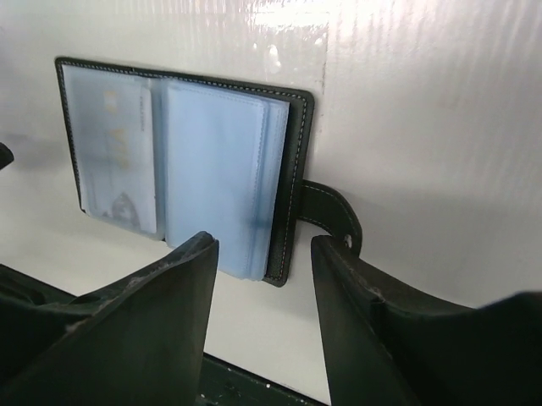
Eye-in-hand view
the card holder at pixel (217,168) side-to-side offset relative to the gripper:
26 mm left
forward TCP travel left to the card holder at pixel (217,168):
41 mm
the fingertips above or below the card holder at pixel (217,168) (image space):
below
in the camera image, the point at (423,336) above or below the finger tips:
below
